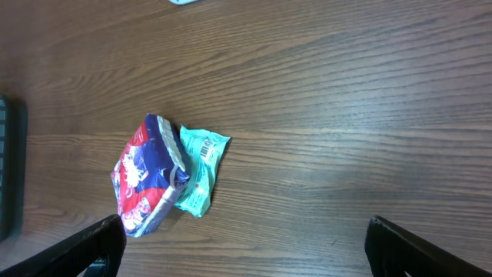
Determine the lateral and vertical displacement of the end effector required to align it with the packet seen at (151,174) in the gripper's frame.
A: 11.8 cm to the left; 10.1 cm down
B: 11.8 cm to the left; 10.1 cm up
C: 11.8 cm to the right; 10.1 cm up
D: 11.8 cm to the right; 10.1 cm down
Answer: A
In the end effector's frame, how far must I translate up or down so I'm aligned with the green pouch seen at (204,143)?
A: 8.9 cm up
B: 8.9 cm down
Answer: B
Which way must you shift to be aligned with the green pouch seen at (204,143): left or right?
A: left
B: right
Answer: A
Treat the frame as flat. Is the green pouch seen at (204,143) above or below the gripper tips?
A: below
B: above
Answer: B
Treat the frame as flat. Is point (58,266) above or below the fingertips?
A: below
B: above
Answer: A
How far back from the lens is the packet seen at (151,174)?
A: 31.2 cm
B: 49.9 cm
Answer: A
